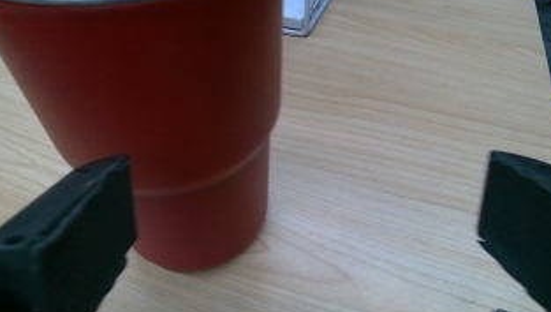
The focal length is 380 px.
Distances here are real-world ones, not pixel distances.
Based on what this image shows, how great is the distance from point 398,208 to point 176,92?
14.3 centimetres

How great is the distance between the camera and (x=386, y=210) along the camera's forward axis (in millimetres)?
199

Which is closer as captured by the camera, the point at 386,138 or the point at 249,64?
the point at 249,64

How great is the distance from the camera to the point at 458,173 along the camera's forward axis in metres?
0.216

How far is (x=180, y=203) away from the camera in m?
0.130

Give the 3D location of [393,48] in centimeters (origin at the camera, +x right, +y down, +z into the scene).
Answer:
(9.4, -8.6, 30.2)

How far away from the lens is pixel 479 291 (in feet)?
0.561

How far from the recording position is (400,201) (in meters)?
0.202

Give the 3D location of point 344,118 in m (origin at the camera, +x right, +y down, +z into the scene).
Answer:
(0.044, -0.024, 0.245)

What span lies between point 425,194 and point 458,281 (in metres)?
0.048

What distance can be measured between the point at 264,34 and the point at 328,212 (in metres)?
0.117

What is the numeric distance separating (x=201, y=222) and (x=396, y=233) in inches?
3.93

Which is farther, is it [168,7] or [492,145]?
[492,145]

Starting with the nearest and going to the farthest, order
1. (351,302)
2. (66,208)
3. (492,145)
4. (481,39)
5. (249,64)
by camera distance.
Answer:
(66,208) < (249,64) < (351,302) < (492,145) < (481,39)

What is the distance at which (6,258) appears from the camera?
5.4cm

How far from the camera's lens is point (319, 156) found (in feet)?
0.733

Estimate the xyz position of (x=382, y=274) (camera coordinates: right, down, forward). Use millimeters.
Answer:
(49, 53, 176)

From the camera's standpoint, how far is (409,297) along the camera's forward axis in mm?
169

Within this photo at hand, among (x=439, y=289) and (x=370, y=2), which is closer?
(x=439, y=289)

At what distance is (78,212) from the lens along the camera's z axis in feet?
0.211

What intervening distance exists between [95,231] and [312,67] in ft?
0.769

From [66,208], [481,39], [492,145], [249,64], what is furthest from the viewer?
[481,39]

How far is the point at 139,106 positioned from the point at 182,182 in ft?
0.103
